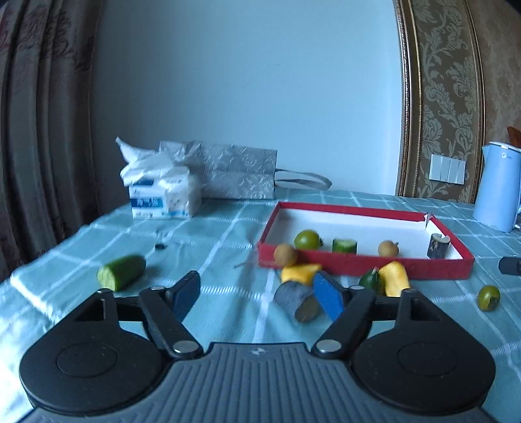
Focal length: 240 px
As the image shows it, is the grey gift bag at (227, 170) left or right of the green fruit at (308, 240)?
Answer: Left
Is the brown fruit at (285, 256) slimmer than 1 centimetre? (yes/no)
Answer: No
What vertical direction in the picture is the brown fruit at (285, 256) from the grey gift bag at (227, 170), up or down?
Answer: Down
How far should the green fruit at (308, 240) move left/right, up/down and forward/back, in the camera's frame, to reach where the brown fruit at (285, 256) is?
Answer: Left by 3.8 centimetres, down by 1.2 centimetres, back by 5.7 centimetres
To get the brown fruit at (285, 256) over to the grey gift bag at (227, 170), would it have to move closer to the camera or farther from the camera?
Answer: Farther
